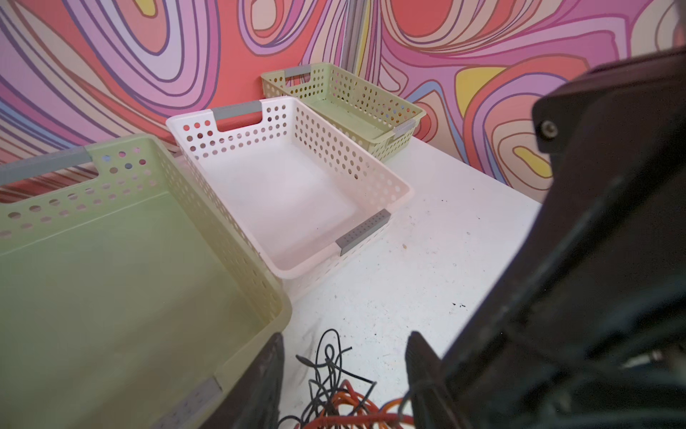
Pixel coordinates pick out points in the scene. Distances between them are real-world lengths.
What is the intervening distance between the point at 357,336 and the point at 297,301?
77 millimetres

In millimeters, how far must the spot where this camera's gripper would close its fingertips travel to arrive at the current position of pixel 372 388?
181

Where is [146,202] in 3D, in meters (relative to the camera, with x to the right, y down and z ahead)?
(-0.273, -0.010, 0.329)

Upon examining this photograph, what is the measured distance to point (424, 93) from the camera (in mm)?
608

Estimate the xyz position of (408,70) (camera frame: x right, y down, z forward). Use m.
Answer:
(0.161, -0.331, 0.606)

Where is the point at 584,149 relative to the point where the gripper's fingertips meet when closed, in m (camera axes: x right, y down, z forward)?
(0.058, -0.065, -0.037)

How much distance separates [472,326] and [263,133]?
0.45 m

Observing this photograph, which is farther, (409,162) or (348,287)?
(409,162)

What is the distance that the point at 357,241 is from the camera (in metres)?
0.25

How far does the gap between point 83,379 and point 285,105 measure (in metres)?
0.41

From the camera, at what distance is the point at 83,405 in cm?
19.1

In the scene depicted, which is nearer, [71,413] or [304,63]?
[71,413]

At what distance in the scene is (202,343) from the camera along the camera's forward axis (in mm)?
232

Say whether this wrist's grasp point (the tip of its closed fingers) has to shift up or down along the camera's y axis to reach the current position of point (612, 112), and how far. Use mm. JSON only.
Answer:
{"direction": "up", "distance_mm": 73}

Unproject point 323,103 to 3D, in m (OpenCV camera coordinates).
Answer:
(-0.057, -0.267, 0.637)

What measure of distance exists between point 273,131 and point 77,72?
253 mm

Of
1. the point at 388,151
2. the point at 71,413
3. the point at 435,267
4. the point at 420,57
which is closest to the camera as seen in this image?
the point at 71,413

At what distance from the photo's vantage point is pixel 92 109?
0.33 metres

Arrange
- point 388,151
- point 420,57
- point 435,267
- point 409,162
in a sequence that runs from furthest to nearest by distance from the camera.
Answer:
point 420,57 → point 409,162 → point 388,151 → point 435,267

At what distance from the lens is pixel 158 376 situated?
0.21 meters

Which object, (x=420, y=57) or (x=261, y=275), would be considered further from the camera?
(x=420, y=57)

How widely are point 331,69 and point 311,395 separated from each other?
631 millimetres

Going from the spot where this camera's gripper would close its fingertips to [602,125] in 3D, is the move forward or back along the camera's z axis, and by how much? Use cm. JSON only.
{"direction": "back", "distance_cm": 3.7}

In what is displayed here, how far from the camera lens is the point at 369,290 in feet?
0.99

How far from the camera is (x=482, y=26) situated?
0.48 meters

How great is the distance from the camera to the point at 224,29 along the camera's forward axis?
1.350 feet

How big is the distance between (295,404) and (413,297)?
17.1 cm
